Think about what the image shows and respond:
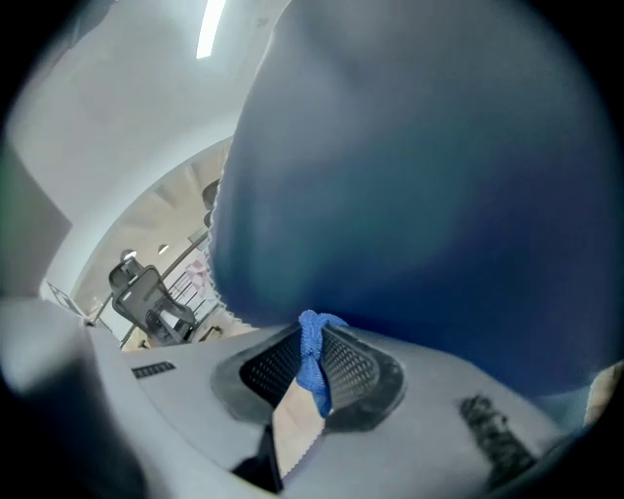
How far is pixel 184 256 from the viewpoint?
5.968ft

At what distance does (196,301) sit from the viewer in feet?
6.78

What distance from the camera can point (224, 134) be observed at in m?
1.98

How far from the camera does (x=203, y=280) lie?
114.2 centimetres

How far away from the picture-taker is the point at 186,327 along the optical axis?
3.273ft

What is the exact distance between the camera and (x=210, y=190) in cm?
98.2

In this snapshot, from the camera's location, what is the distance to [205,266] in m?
1.16
